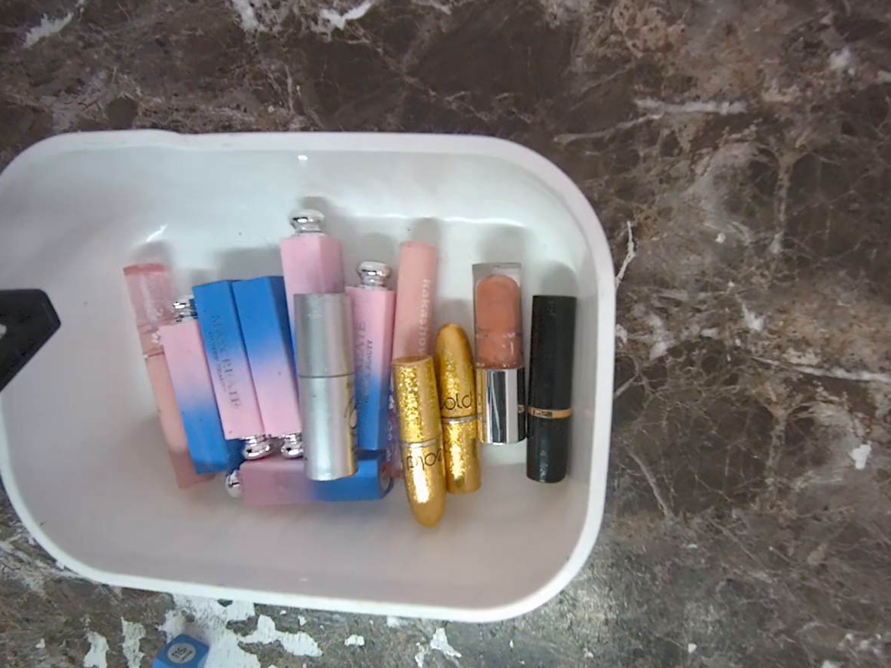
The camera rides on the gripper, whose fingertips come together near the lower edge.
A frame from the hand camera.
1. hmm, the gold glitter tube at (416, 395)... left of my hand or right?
Left
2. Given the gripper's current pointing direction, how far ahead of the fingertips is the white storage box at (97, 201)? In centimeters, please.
Approximately 16.1 cm
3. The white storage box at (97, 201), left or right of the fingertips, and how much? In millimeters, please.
181 mm to the left
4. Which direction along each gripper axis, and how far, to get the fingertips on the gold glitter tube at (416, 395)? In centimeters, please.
4.5 cm to the left, then 2.1 cm down, then 13.2 cm forward
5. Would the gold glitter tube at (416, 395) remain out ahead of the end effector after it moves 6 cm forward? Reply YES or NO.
YES
